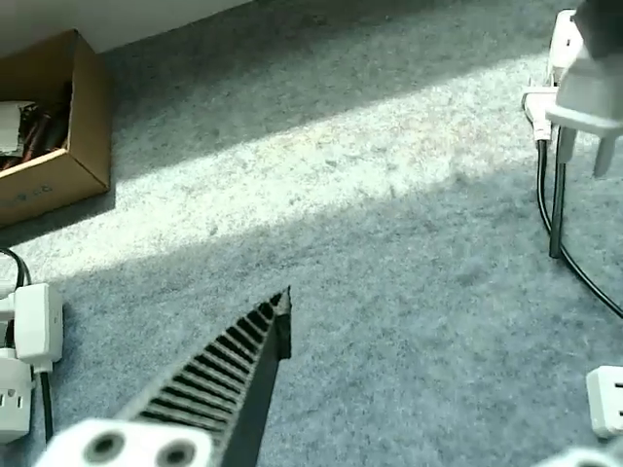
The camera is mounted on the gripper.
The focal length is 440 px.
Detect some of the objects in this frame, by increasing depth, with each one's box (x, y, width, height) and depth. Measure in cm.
white power adapter: [546, 10, 77, 167]; 12.9 cm
white power adapter: [586, 366, 37, 72]; 20.1 cm
black power cable: [536, 140, 87, 178]; 27.8 cm
white power plug: [0, 348, 33, 97]; 27.9 cm
white power plug: [14, 283, 49, 91]; 28.3 cm
white power plug: [522, 86, 35, 55]; 29.0 cm
white power plug: [547, 10, 36, 76]; 29.3 cm
black power cable: [0, 247, 54, 196]; 33.3 cm
cardboard box: [0, 30, 112, 198]; 33.5 cm

